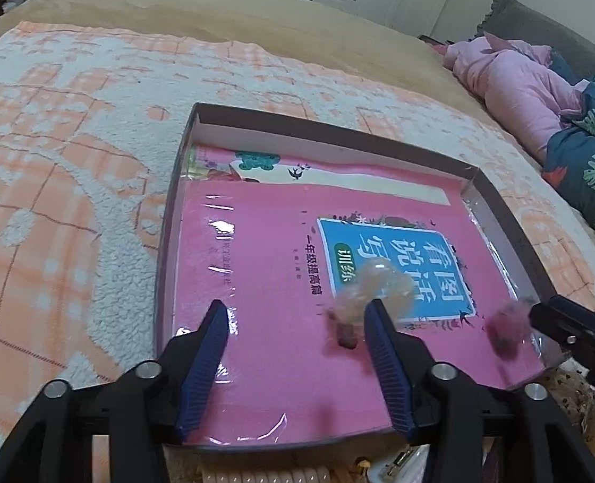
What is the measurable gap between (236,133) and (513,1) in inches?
90.97

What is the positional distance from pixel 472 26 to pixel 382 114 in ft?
8.025

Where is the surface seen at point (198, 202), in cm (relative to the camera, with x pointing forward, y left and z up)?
(21.2, 6.6, 2.6)

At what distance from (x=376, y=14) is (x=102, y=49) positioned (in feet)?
8.510

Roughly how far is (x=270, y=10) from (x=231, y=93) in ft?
2.221

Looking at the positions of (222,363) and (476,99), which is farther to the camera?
(476,99)

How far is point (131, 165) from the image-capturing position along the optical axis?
212 millimetres

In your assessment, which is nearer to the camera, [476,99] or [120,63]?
[120,63]

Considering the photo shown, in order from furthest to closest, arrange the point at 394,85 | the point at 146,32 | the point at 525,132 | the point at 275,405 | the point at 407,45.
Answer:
1. the point at 407,45
2. the point at 525,132
3. the point at 394,85
4. the point at 146,32
5. the point at 275,405

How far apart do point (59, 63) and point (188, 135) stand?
26.9cm

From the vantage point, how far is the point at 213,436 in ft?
0.408

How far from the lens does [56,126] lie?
0.209m

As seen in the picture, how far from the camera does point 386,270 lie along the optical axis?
0.598 ft

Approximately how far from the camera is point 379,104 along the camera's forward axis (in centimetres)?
42.8

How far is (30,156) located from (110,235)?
0.109 m

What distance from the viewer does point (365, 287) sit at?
0.183 meters

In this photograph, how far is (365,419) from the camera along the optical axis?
152 mm

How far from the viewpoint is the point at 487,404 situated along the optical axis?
0.214 feet

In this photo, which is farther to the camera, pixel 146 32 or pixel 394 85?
pixel 394 85

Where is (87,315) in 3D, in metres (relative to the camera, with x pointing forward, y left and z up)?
(0.138, 0.106, -0.038)

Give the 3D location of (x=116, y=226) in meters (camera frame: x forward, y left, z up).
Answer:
(0.176, 0.109, 0.008)

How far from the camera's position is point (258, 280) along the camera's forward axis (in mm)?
188

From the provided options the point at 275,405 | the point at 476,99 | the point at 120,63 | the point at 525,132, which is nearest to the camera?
the point at 275,405
